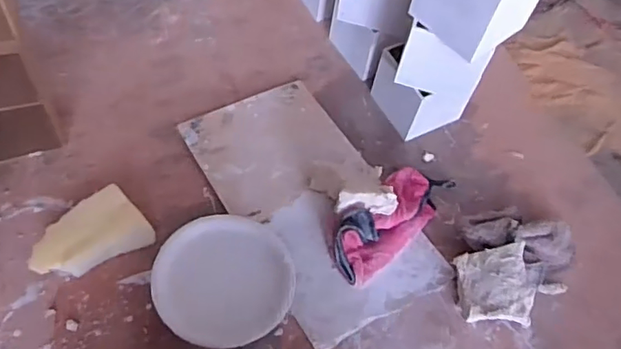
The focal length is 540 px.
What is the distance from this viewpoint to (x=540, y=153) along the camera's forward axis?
2.924ft

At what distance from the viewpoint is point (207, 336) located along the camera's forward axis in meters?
0.64

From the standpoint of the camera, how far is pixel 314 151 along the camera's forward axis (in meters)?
0.86

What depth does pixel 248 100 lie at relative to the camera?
0.89 meters

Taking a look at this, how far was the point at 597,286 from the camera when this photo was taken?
0.77 metres

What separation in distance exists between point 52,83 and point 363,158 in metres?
0.50

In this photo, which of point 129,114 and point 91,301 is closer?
point 91,301

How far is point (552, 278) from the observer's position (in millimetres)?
777

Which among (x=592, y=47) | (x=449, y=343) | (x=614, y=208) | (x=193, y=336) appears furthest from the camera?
(x=592, y=47)

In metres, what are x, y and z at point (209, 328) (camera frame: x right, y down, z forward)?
(-0.121, 0.184, 0.644)

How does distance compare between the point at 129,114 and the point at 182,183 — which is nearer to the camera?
the point at 182,183

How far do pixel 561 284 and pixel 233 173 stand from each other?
49.7 cm

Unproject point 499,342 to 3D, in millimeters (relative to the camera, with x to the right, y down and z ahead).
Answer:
(249, 222, 717)

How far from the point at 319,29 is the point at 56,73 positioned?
46.3 centimetres

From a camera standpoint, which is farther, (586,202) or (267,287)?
(586,202)

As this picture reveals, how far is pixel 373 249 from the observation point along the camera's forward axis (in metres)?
0.76

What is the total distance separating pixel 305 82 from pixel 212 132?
199 mm

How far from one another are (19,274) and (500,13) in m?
0.69

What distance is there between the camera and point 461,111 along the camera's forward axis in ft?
2.96

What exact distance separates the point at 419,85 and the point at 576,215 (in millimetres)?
306

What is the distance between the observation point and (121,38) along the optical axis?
36.36 inches

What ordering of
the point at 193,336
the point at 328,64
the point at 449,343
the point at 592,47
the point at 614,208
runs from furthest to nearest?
the point at 592,47
the point at 328,64
the point at 614,208
the point at 449,343
the point at 193,336

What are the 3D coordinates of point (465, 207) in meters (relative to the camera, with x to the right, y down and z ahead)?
(0.233, 0.050, 0.820)
